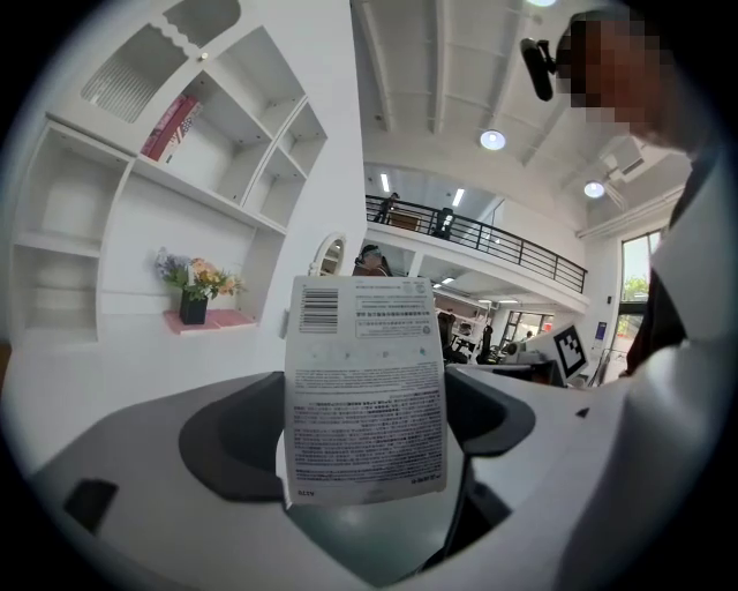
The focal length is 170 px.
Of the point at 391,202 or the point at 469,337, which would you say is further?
the point at 391,202

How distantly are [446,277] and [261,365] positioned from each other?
5.567 m

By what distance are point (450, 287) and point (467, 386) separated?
6208 millimetres

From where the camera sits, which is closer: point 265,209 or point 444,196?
point 265,209

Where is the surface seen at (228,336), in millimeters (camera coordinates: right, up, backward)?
(-591, -191, -613)

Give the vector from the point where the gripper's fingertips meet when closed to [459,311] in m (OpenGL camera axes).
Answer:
(2.771, -0.534, -4.793)

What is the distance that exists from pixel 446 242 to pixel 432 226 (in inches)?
30.17

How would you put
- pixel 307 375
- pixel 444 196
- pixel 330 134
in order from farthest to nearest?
pixel 444 196 → pixel 330 134 → pixel 307 375

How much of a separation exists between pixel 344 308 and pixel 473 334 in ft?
15.406

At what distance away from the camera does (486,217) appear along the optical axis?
490.2 cm

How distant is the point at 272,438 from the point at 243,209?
75.3 cm

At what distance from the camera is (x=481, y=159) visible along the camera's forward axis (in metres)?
3.652

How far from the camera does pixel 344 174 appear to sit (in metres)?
1.536

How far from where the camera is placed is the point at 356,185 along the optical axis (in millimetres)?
1871

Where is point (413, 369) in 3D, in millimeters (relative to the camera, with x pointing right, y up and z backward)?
(26, -44, -92)

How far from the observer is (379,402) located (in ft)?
0.280

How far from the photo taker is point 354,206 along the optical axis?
2007 mm

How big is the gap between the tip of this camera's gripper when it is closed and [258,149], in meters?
0.890

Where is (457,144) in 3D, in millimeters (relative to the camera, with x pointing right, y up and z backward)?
(2540, 4185, -3745)

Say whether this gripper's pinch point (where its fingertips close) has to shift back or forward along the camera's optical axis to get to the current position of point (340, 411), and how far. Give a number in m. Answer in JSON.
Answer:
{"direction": "back", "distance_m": 0.027}

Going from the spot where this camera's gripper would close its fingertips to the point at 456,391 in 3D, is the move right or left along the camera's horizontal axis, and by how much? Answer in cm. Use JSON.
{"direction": "right", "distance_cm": 4.0}

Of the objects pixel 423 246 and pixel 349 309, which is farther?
pixel 423 246

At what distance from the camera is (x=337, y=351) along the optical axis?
3.64 inches

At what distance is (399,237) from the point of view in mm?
4204

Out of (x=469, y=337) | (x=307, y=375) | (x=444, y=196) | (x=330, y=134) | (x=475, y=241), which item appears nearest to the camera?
(x=307, y=375)

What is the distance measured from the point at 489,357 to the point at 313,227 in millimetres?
3924

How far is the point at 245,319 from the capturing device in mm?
813
